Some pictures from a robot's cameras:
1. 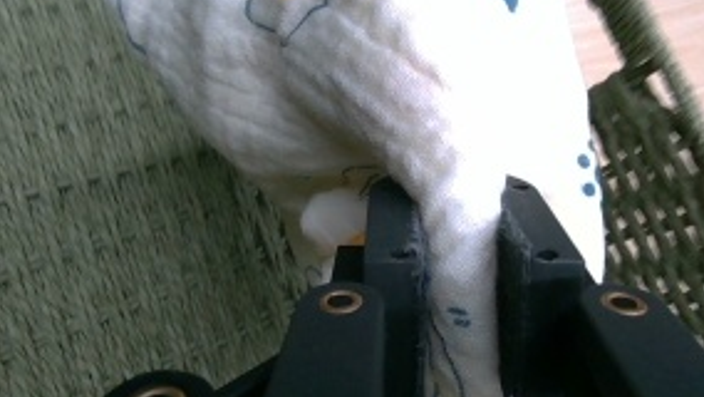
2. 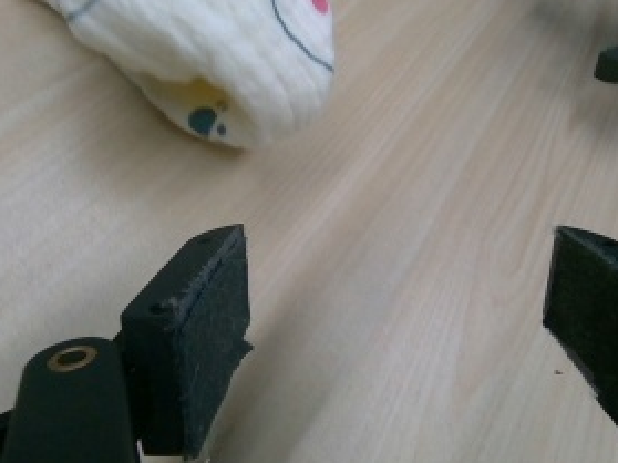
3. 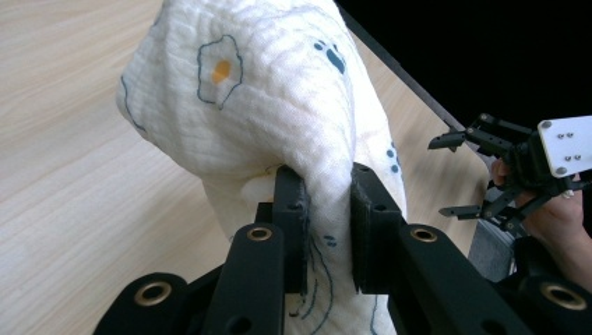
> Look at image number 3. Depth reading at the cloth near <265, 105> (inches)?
The camera is 3.5 inches from the cloth near <265, 105>.
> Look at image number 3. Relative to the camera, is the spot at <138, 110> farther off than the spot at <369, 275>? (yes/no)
yes
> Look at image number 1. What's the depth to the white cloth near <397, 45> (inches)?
It's roughly 3.4 inches from the lens.
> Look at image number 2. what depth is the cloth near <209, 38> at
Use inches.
4.5 inches or so.
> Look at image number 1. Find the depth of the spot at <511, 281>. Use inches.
3.1 inches or so.
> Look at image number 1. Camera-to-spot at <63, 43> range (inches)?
Roughly 8.9 inches.
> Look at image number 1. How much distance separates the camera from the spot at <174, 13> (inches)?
It's 4.3 inches away.
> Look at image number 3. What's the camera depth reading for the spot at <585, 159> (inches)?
Roughly 10.8 inches from the viewpoint.
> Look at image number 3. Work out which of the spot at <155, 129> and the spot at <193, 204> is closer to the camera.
The spot at <155, 129>, it seems.
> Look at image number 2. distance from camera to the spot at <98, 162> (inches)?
It's roughly 5.8 inches from the lens.
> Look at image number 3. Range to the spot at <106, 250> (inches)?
I'd say 8.7 inches.
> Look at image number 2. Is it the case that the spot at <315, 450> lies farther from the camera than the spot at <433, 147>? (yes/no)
no
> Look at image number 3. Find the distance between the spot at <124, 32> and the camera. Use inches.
11.6 inches, roughly.
